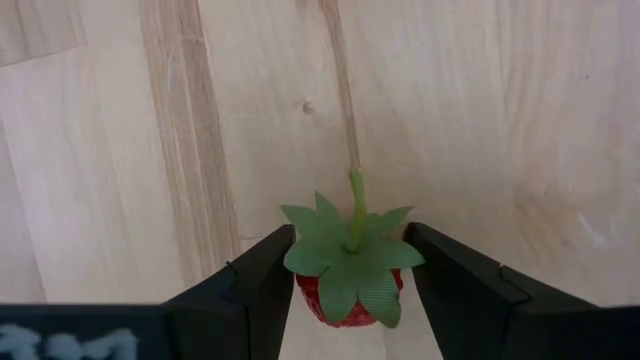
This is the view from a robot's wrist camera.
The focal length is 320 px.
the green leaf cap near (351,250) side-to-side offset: left: 0.1 cm
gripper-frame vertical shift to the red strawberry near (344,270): down: 0.3 cm
